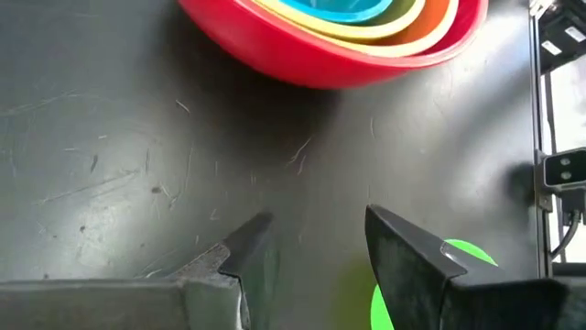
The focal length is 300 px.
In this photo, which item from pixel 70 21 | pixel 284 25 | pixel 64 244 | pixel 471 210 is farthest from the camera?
pixel 471 210

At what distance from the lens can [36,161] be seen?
17.4 centimetres

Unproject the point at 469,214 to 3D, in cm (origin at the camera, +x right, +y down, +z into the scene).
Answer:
(18.1, 4.7, 30.6)

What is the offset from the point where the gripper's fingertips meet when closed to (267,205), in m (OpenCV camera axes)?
(-0.031, 0.009, 0.113)

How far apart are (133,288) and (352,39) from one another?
18.5 cm

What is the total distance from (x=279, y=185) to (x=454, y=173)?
201 mm

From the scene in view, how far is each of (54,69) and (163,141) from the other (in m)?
0.083

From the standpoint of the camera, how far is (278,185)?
0.231 meters

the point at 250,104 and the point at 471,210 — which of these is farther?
the point at 471,210

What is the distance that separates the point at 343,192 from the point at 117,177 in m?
0.169

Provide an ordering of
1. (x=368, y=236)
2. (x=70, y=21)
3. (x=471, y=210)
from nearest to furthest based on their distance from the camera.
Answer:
(x=368, y=236), (x=70, y=21), (x=471, y=210)

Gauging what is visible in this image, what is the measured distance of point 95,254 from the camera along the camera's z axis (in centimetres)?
17.1

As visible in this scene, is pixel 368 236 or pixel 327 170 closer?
pixel 368 236

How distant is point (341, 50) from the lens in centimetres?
14.8

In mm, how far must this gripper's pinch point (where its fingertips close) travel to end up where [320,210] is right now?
131

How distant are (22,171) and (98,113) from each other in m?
0.054

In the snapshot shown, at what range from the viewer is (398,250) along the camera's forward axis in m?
0.078

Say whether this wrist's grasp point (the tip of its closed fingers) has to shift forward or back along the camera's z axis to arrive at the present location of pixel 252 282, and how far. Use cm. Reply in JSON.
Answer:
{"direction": "back", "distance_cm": 4.3}

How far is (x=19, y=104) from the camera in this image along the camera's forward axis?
0.591 feet

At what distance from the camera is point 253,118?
240mm

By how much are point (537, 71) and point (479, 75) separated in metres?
0.142

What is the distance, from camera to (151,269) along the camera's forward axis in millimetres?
180

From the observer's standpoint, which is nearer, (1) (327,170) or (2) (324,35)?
(2) (324,35)

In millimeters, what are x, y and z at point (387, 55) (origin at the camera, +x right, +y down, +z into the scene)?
(53, -65, 170)

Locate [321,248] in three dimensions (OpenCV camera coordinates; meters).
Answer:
(0.020, 0.062, 0.229)

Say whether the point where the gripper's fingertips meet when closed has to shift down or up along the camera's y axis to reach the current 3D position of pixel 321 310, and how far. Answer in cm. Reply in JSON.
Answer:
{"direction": "down", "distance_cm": 8.3}

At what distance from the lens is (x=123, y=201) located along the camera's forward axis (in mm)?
185
